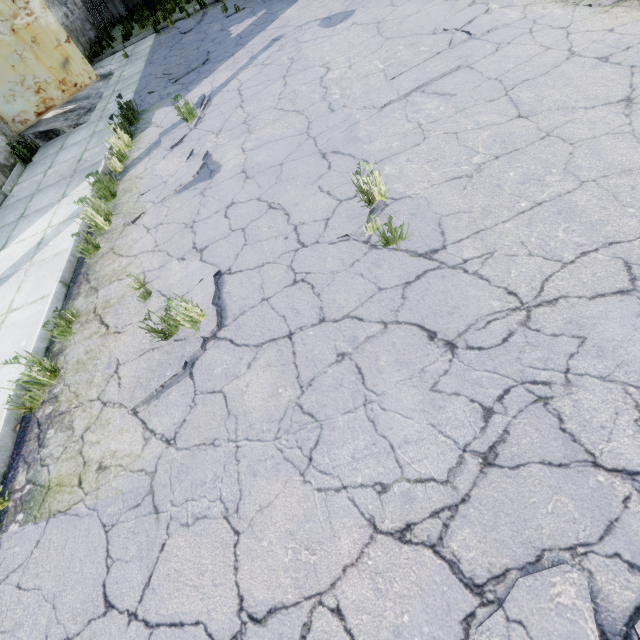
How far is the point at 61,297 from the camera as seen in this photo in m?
4.27

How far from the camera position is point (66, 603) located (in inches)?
87.2

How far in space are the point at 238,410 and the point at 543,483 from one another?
2.10m

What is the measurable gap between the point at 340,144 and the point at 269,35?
20.9 ft

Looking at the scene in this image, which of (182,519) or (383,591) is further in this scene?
(182,519)

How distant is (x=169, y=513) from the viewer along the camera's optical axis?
2336 mm

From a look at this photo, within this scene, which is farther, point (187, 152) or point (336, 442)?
point (187, 152)

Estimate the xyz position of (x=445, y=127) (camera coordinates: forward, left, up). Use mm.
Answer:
(3838, -1505, 2309)

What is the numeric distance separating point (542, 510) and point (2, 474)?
4.35m

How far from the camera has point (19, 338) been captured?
163 inches

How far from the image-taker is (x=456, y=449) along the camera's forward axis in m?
2.01

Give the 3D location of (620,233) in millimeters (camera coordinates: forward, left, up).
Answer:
(2449, -2300, 662)

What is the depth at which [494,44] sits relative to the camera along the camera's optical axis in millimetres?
4539

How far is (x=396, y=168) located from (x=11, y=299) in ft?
19.0

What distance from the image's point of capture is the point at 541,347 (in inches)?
85.8

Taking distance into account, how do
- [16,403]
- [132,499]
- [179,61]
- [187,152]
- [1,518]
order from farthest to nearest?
[179,61] > [187,152] > [16,403] > [1,518] > [132,499]

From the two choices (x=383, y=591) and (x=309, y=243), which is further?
(x=309, y=243)

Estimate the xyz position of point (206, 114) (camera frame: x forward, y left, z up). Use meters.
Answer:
(6.48, 2.30, 4.16)

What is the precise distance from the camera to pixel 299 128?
4.95 meters

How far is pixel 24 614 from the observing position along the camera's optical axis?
2260mm

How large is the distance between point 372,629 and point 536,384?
5.56ft

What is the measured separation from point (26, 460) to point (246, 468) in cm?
234

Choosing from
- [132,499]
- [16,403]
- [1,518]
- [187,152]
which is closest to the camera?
[132,499]
